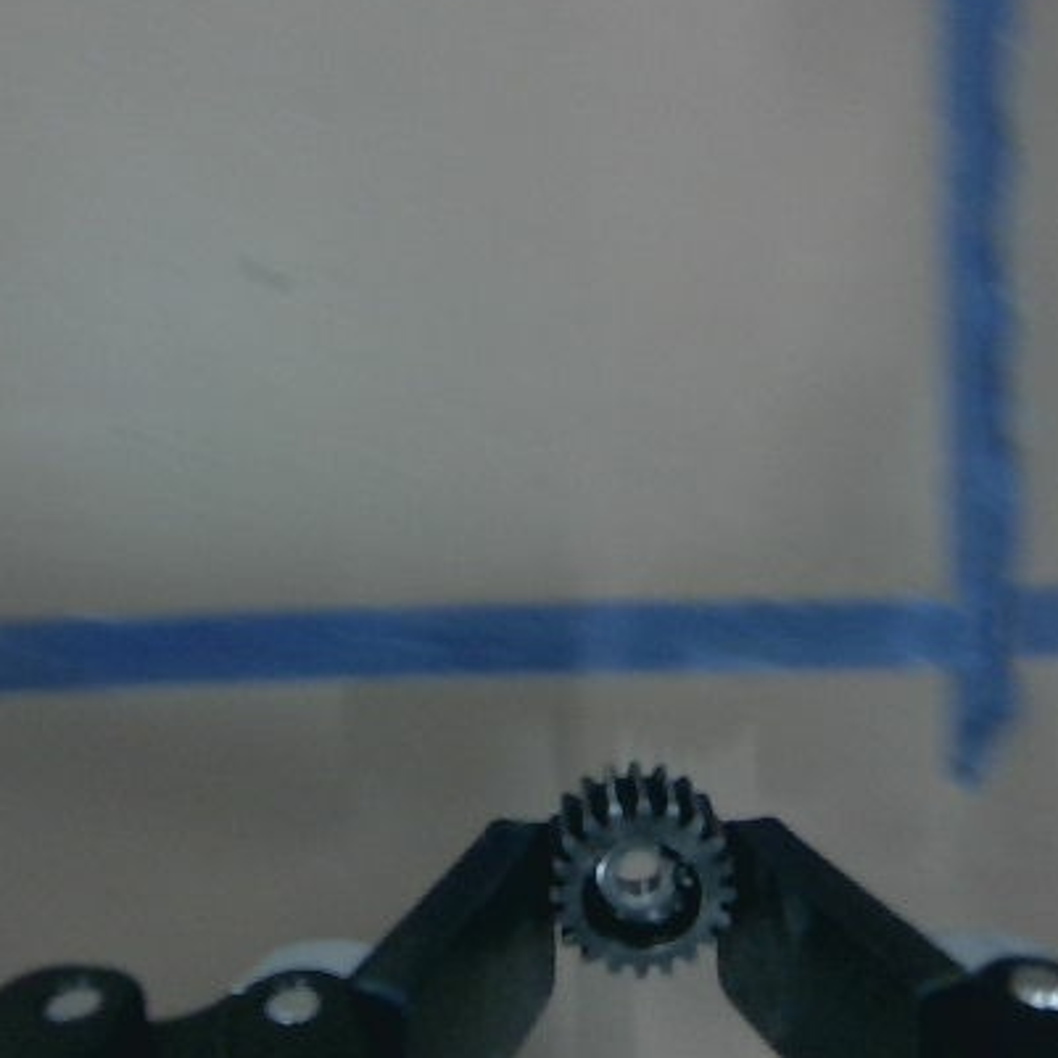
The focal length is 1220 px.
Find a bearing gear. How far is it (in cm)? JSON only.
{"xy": [642, 866], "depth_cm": 15.0}
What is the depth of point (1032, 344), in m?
0.178
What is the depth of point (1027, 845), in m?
0.188
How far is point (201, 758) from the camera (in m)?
0.186
